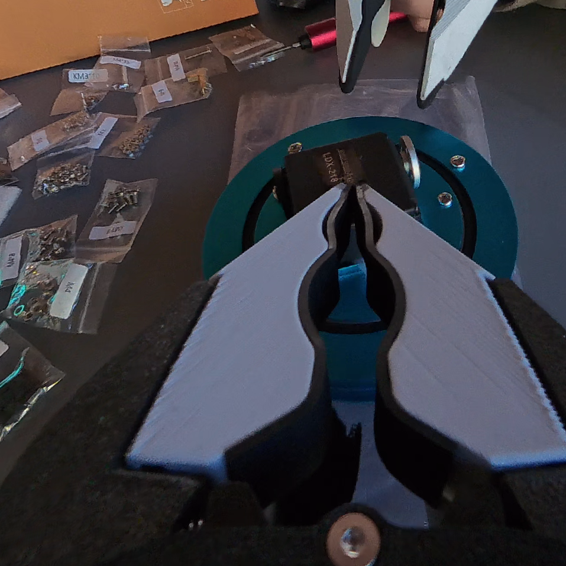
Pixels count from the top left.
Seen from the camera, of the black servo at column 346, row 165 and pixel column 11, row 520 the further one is the black servo at column 346, row 165.
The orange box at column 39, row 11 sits fifteen inches from the camera.
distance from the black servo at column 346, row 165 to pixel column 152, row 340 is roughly four inches
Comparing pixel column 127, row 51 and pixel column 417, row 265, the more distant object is pixel column 127, row 51.
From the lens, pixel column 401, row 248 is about four inches away.
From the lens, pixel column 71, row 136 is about fourteen inches away.
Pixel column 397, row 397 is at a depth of three inches.
